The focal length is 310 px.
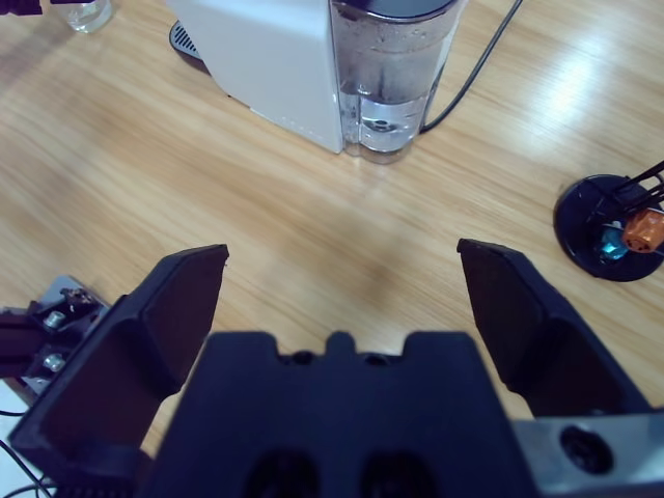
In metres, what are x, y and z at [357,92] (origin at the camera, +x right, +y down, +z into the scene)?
(0.014, -0.138, 0.249)

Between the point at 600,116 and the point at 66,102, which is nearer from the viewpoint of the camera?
the point at 600,116

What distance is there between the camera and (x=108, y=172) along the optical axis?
1.193 feet

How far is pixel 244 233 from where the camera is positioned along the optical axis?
33.4cm

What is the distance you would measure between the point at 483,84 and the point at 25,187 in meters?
0.566

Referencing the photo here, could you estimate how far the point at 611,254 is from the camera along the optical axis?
0.272m

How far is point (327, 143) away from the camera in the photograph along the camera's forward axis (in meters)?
0.334

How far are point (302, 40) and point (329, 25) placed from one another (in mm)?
28

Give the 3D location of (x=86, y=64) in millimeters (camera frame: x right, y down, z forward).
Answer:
(-343, -268, 404)

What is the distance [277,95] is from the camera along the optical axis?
1.000 ft

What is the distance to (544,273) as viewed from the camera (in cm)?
30.2

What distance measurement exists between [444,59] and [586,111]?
214 millimetres

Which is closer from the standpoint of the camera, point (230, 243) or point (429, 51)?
point (429, 51)

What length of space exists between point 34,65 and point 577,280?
737 millimetres

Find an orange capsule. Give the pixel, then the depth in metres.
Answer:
(645, 227), 0.236 metres

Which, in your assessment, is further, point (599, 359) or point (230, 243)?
point (230, 243)

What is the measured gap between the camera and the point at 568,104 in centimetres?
34.0

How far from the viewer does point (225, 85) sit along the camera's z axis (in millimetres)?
351
